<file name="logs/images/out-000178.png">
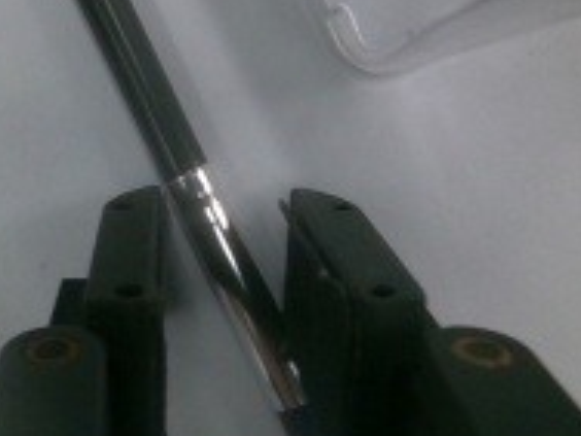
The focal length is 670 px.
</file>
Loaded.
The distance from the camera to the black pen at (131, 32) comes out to 10.0 cm.
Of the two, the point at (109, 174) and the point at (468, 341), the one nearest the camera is the point at (468, 341).
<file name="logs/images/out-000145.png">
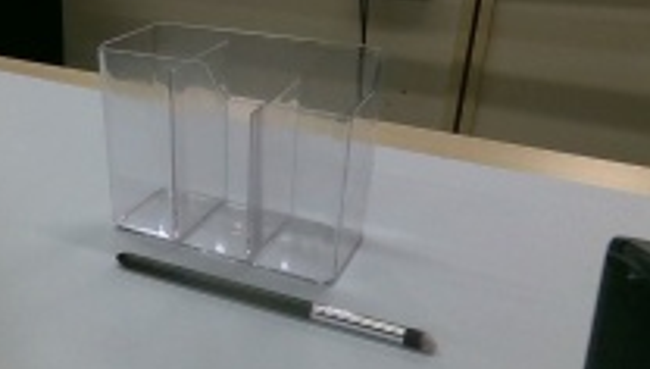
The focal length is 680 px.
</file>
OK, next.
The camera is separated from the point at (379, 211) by 39.9 cm.
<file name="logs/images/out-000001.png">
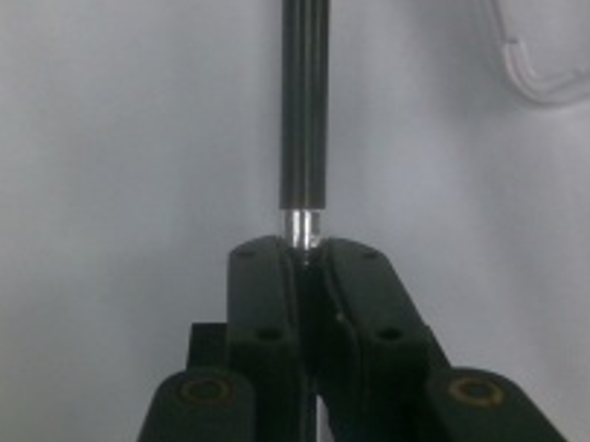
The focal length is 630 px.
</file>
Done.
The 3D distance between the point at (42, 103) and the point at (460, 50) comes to 7.3 cm.
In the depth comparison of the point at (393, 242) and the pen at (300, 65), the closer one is the pen at (300, 65).
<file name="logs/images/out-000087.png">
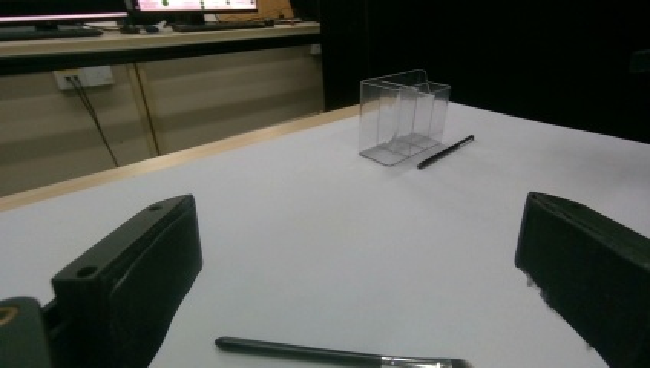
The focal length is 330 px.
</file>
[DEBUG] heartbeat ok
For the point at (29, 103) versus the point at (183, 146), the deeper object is the point at (183, 146).
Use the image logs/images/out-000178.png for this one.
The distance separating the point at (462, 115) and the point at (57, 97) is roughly 6.5 cm.
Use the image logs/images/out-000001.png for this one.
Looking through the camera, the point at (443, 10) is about 11.2 cm away.
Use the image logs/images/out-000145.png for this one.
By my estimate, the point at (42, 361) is 25.7 cm from the camera.
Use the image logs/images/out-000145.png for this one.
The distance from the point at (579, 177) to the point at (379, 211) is 18.9 cm.
